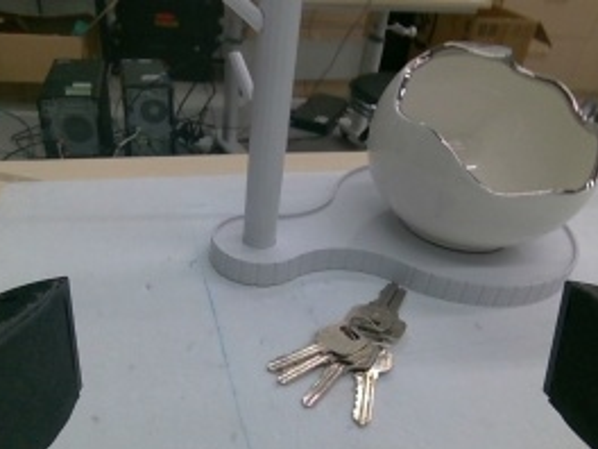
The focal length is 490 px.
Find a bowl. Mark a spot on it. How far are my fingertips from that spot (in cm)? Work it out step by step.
Where the fingertips would meet: pixel (304, 304), depth: about 11.4 cm
Bowl: pixel (488, 148), depth: about 34.3 cm
Ahead = object depth - fingertip depth = 34.3 - 11.4 = 22.9 cm
Right of the fingertips: about 14.8 cm
Down from the fingertips: about -9.4 cm
Total distance = sqrt(ahead^2 + right^2 + down^2) = sqrt(22.9^2 + 14.8^2 + (-9.4)^2) = 28.8 cm
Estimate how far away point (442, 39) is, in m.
2.195
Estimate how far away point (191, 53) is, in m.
2.533
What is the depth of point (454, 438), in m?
0.215
